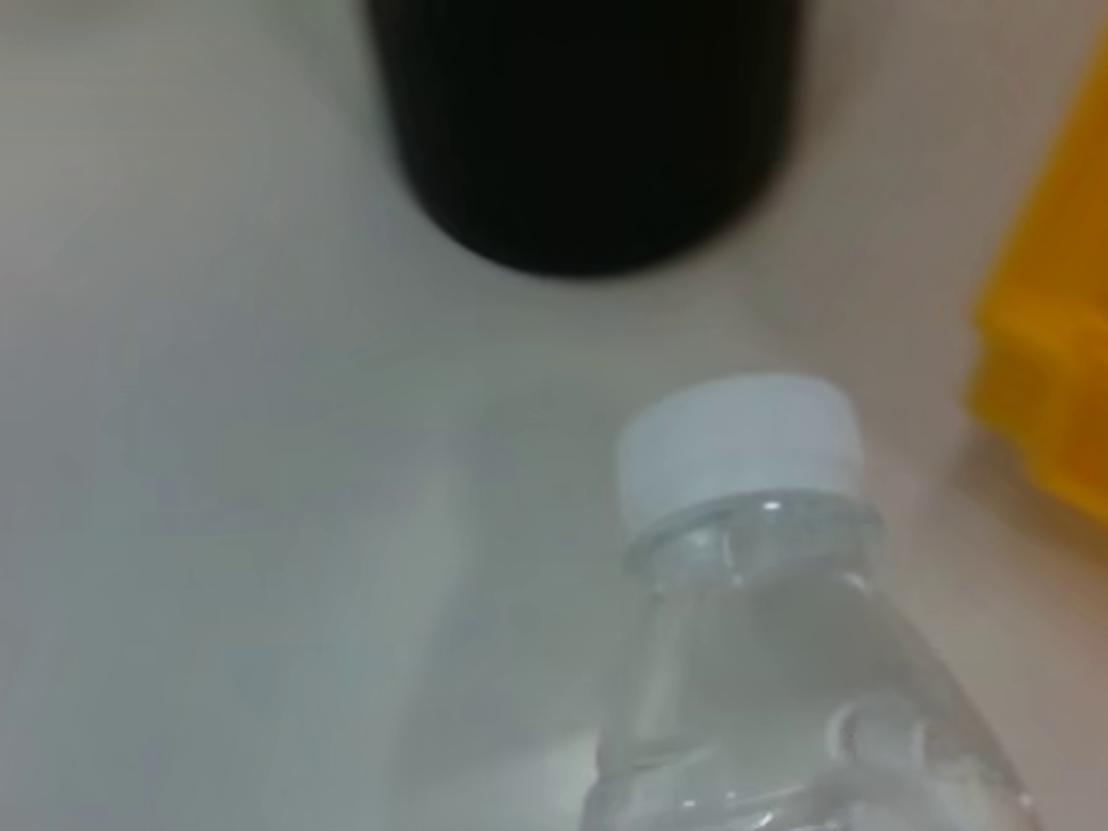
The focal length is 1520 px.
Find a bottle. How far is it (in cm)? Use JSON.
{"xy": [580, 137], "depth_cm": 25.2}
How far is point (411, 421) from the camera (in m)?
0.28
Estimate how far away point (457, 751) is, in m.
0.26
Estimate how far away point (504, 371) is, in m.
0.29
